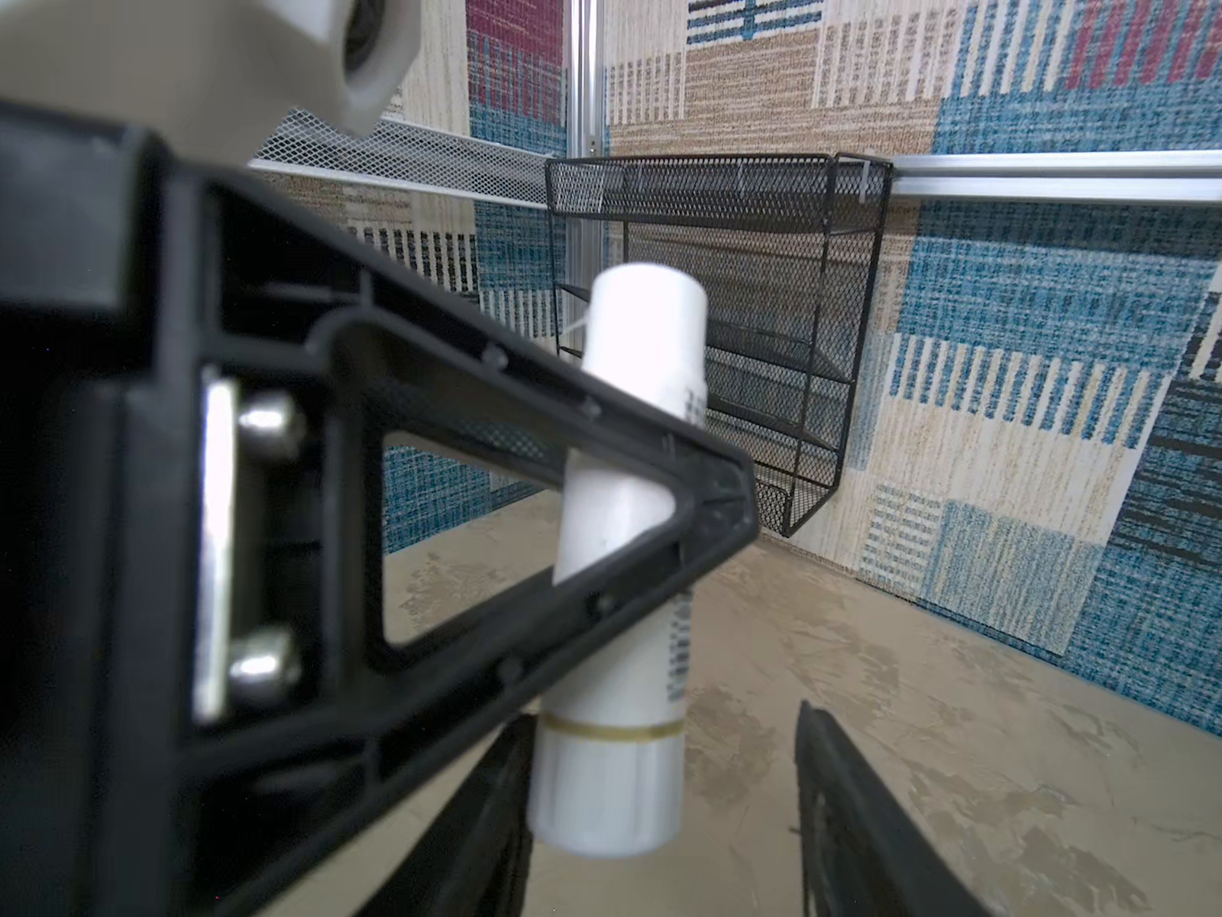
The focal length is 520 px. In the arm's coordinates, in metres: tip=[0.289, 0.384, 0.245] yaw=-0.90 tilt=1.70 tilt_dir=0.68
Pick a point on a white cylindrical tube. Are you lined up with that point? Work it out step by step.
White cylindrical tube: at (605, 800)
Spot straight below the gripper: (665, 747)
Offset right in the picture ~ -0.010 m
Offset up in the picture ~ -0.015 m
Picture right, in the arm's axes = (cos(yaw), sin(yaw)) = (cos(-0.90), sin(-0.90)) = (0.622, -0.783)
Picture up, in the arm's axes = (-sin(yaw), cos(yaw)) = (0.783, 0.622)
Move = offset right * picture right + offset up * picture up = -0.010 * (0.622, -0.783) + (-0.015) * (0.783, 0.622) = (-0.018, -0.001) m
New position = tip + move = (0.289, 0.384) + (-0.018, -0.001) = (0.271, 0.383) m
Length of the move = sqrt((-0.018)**2 + (-0.001)**2) = 0.018 m
Lined up (within 0.02 m)? 0.018 < 0.02, so yes
